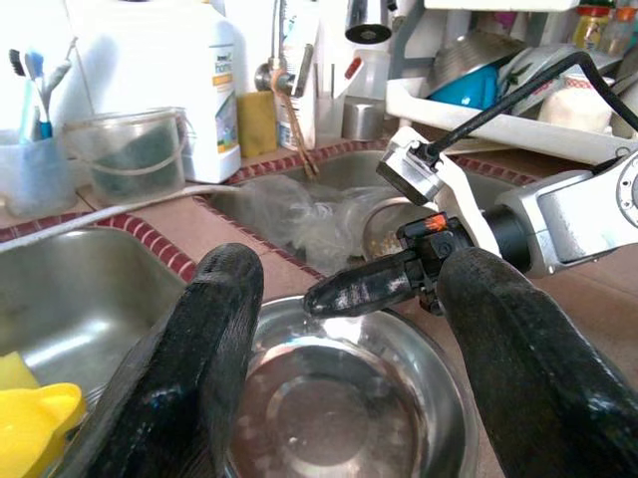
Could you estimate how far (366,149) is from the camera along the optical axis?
72.1 centimetres

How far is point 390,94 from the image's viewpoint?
723 millimetres

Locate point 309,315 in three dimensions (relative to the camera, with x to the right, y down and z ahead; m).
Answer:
(-0.009, 0.049, 0.254)

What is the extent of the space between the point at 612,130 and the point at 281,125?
469 mm

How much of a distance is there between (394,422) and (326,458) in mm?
44

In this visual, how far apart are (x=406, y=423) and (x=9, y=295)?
15.61 inches

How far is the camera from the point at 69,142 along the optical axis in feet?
1.31

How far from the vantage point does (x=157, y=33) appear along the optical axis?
44.4 centimetres

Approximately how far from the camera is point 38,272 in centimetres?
40.4

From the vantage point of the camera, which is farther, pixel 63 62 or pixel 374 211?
pixel 374 211

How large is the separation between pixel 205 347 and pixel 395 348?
0.659 feet

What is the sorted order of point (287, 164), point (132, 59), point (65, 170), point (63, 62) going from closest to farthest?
1. point (63, 62)
2. point (65, 170)
3. point (132, 59)
4. point (287, 164)

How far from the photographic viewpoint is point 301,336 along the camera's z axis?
0.25m

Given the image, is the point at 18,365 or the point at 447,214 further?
the point at 18,365

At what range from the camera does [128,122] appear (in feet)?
1.32

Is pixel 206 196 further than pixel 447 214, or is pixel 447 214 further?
pixel 206 196

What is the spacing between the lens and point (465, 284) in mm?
90

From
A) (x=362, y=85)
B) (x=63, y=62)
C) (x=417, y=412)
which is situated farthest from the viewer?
(x=362, y=85)

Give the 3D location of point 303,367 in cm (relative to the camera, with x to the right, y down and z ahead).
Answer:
(-1.2, 7.8, 24.1)

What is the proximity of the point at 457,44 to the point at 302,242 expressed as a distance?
443mm

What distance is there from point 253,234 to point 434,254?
227 millimetres

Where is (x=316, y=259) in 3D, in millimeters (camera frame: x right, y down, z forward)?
(-11, 32, 589)

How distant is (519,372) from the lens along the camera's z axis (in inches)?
2.57
